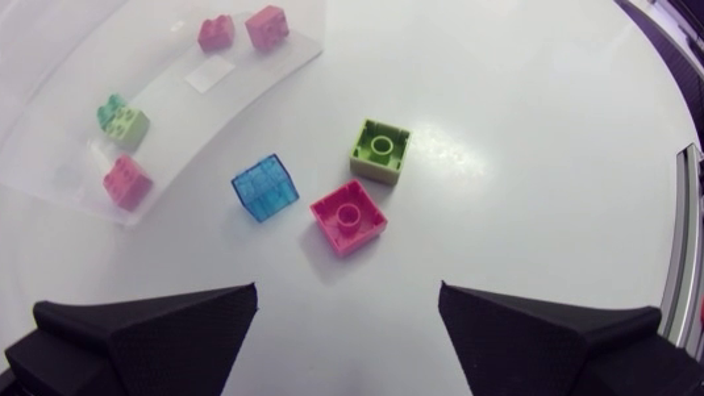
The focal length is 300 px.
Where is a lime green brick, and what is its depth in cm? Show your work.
Pixel: (378, 153)
Edge pixels: (356, 144), (403, 158)
Size in the image = sqrt((403 - 356)^2 + (158 - 144)^2) = 49 px
True size ≈ 3.1 cm
Distance = focal length * true size / size in the image = 300 * 3.1 / 49 = 19.0 cm
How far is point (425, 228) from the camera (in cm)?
18.4
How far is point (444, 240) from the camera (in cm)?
18.2
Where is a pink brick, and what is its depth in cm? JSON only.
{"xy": [126, 192], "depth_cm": 17.3}
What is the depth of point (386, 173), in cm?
17.7
